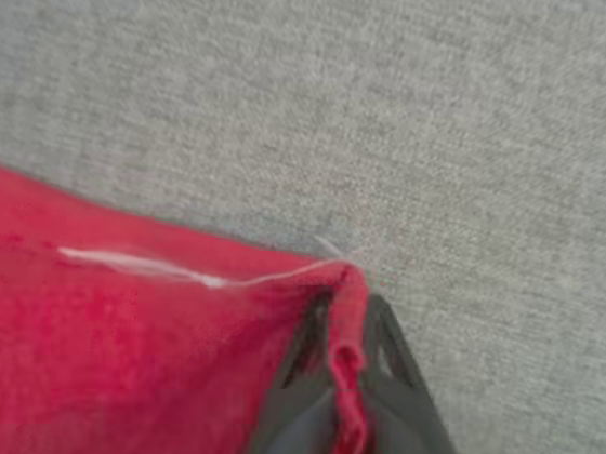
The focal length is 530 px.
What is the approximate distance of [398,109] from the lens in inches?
3.89

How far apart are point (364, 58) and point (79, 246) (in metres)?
0.061

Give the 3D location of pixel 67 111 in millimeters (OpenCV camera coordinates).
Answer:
(-41, -20, 97)

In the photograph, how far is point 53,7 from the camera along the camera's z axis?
9.8 cm

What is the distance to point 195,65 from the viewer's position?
0.098 m

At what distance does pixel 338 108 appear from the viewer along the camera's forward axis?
0.098 metres

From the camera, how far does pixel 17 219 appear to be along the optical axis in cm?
9.2

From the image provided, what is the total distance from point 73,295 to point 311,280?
0.041 meters

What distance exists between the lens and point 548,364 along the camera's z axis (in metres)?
0.097

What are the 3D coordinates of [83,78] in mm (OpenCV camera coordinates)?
(-39, -26, 97)

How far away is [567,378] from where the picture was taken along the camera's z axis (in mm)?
97

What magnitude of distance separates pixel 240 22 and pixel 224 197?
32mm

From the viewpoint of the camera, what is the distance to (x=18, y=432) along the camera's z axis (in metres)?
0.091

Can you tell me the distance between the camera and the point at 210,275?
0.092m

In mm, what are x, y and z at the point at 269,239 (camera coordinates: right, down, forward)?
(-6, 2, 97)

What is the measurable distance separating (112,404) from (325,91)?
0.221 ft

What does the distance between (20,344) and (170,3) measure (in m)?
0.066
